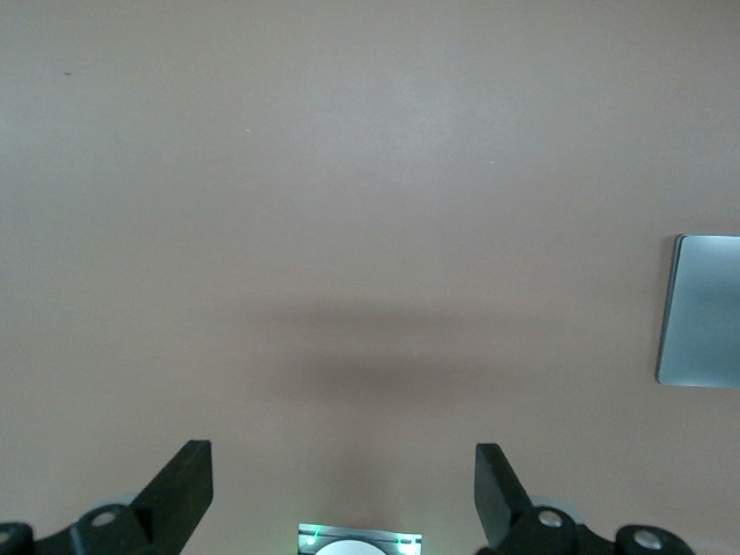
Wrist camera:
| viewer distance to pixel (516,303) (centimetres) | 61.8 |
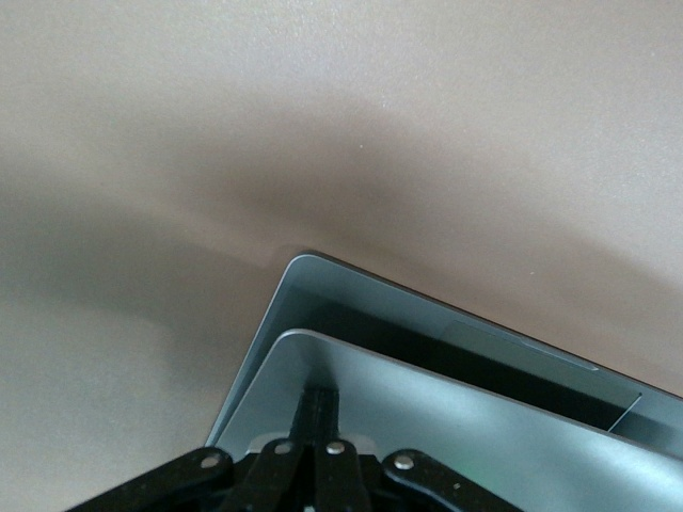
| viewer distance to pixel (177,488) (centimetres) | 9.8 |
